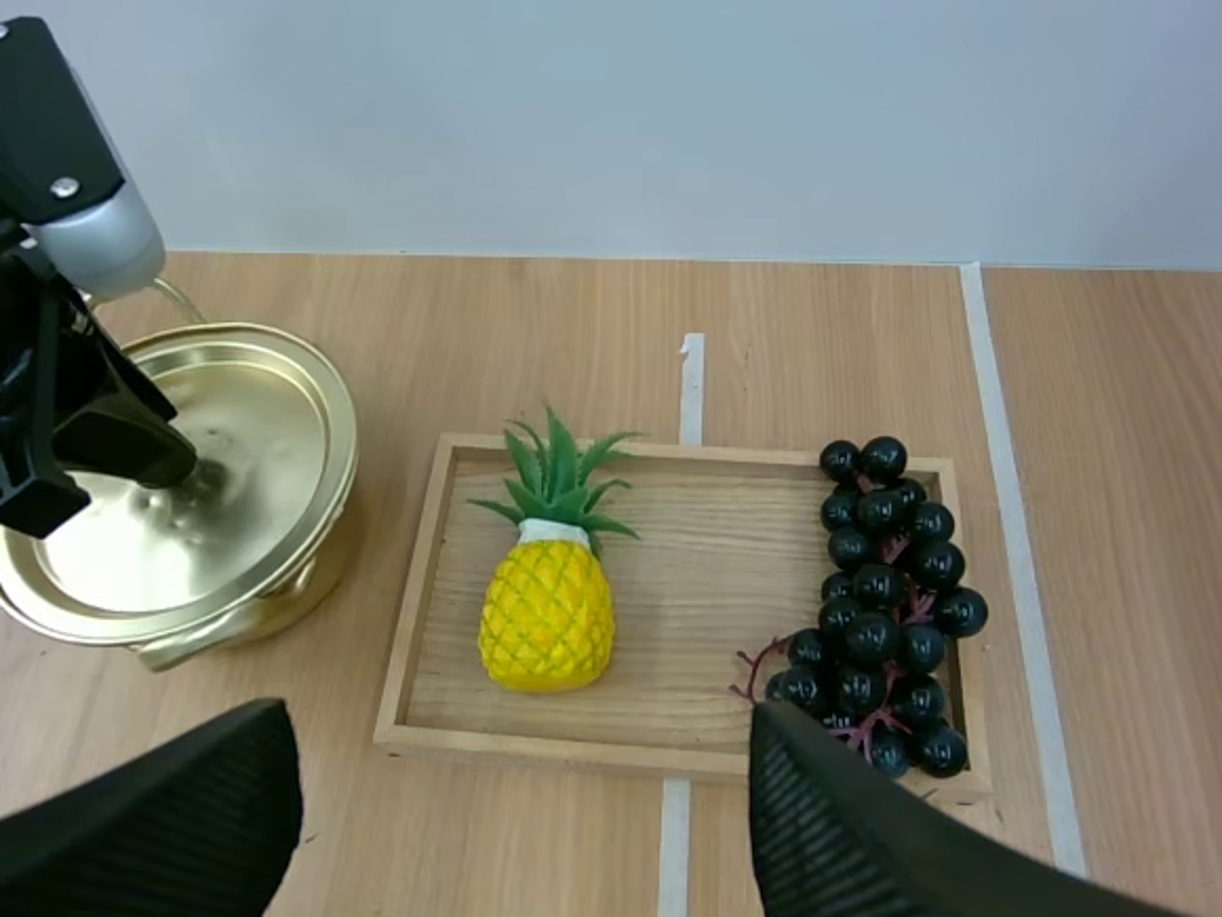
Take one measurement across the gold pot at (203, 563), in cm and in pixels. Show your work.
Physical span ≈ 16.1 cm
Edge pixels: (79, 642), (325, 357)
Span in the image = √((325 − 79)² + (642 − 357)²) = 376 px
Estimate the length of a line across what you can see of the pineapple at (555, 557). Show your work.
Physical span ≈ 12.3 cm
Edge pixels: (551, 409), (560, 690)
Span in the image = √((560 − 551)² + (690 − 409)²) = 281 px
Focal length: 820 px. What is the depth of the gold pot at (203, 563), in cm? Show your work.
Depth = focal length × physical span ÷ span in the image = 820 × 16.1 ÷ 376 = 35.1 cm
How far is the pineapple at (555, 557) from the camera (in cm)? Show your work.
Depth = focal length × physical span ÷ span in the image = 820 × 12.3 ÷ 281 = 35.9 cm
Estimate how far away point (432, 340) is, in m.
0.49
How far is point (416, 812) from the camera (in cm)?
36.3
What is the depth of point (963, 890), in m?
0.06
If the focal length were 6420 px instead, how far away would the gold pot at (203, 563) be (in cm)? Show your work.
Depth = focal length × physical span ÷ span in the image = 6420 × 16.1 ÷ 376 = 274.9 cm
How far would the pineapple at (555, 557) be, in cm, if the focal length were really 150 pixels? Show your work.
Depth = focal length × physical span ÷ span in the image = 150 × 12.3 ÷ 281 = 6.6 cm
